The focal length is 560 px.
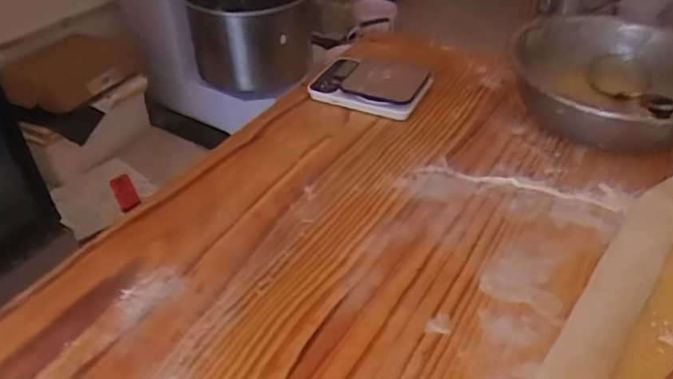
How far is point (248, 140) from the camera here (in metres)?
0.786

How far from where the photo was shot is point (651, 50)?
76.1 centimetres

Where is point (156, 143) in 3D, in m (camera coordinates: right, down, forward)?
(-0.506, -0.131, 1.614)

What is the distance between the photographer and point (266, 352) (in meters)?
0.571

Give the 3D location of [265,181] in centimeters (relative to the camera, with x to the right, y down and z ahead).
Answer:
(-9.4, -1.0, 76.0)

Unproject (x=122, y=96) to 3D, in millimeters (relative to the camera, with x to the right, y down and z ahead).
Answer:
(-566, -247, 1526)

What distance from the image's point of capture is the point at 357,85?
81.9 centimetres

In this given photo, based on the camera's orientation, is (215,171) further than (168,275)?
Yes

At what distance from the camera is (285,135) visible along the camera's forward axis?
81.0 centimetres

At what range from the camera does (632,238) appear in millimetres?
601

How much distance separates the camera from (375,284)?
24.43 inches

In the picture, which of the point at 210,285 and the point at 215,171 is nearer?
the point at 210,285

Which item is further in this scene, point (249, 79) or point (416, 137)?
point (249, 79)

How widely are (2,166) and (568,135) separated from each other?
42.54 inches

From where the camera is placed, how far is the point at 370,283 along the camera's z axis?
623mm

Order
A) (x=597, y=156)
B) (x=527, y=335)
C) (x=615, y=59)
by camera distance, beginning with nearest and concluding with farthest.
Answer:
1. (x=527, y=335)
2. (x=597, y=156)
3. (x=615, y=59)

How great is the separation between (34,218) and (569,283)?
115.2 centimetres

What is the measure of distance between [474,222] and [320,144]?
248 mm

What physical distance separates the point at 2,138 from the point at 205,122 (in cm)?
54.6

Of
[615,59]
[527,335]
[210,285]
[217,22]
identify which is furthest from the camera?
[217,22]

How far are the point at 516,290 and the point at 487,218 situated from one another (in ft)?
0.342

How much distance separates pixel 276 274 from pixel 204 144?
109.9 centimetres

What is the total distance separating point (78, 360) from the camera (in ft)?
1.876
